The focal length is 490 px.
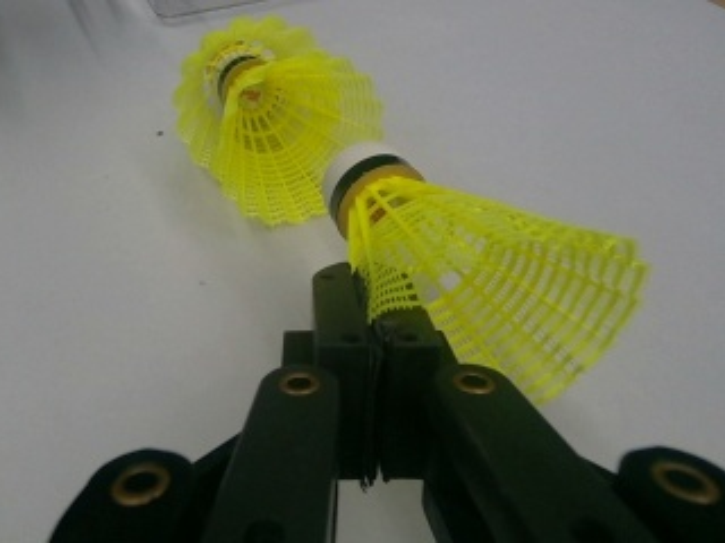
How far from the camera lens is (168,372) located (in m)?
0.15

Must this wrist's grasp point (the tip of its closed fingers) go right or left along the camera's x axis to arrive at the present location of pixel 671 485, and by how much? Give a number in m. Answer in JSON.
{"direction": "right", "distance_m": 0.036}

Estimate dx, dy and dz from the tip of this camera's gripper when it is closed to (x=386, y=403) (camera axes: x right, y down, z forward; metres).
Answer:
(0.005, 0.014, -0.034)

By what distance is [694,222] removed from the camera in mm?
227

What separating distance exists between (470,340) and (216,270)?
9.3cm

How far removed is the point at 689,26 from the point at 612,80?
0.356 feet

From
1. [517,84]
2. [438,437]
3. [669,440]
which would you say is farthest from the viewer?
[517,84]

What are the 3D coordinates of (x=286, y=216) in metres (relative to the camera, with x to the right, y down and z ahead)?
(-0.031, -0.022, 0.194)

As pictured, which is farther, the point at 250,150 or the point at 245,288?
the point at 250,150

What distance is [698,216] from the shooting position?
23.0 centimetres

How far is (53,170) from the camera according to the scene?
0.20m

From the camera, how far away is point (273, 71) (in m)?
0.18

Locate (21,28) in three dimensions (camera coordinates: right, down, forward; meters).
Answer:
(-0.192, -0.138, 0.259)

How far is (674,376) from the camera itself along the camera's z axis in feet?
0.58

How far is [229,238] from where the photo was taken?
0.613 feet

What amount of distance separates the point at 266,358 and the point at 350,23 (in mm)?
231

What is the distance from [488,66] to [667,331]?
6.92 inches

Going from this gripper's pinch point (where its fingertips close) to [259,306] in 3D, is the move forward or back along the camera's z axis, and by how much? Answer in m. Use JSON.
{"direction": "forward", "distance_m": 0.058}

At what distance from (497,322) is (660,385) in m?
0.08

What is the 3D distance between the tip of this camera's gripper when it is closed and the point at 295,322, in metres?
0.06

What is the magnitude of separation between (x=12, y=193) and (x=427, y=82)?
0.681 feet

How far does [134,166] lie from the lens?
20.5 centimetres

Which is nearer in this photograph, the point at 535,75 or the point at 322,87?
the point at 322,87

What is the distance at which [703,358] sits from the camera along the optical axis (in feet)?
0.60

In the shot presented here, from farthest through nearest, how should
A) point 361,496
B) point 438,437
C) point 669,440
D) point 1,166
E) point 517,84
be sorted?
point 517,84
point 1,166
point 669,440
point 361,496
point 438,437

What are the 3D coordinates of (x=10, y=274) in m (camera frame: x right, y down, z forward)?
(-0.126, 0.001, 0.164)

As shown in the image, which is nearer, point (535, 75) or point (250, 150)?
point (250, 150)
